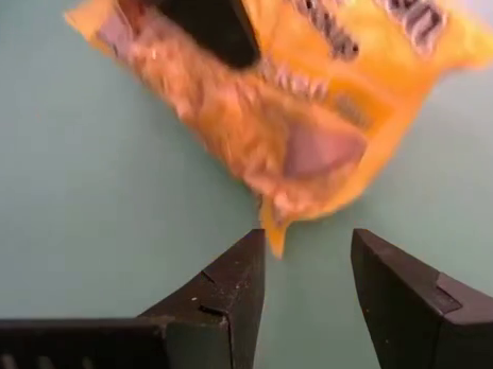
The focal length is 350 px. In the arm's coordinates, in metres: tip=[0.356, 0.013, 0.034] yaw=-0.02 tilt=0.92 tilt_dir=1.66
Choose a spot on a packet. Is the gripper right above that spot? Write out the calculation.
Packet: pixel (296, 78)
Where the gripper would land: (326, 288)
Error right in the image ≈ -0.003 m
Error up in the image ≈ 0.058 m
Image right, in the arm's axes = (cos(yaw), sin(yaw)) = (cos(-0.02), sin(-0.02)) = (1.000, -0.020)
Image up, in the arm's axes = (-sin(yaw), cos(yaw)) = (0.020, 1.000)
Move = error right * image right + error up * image up = -0.003 * (1.000, -0.020) + 0.058 * (0.020, 1.000) = (-0.002, 0.058) m
New position = tip + move = (0.356, 0.013) + (-0.002, 0.058) = (0.354, 0.071) m
Length of the move = sqrt((-0.002)^2 + 0.058^2) = 0.058 m
Lined up (within 0.02 m)? 0.058 >= 0.02, so no
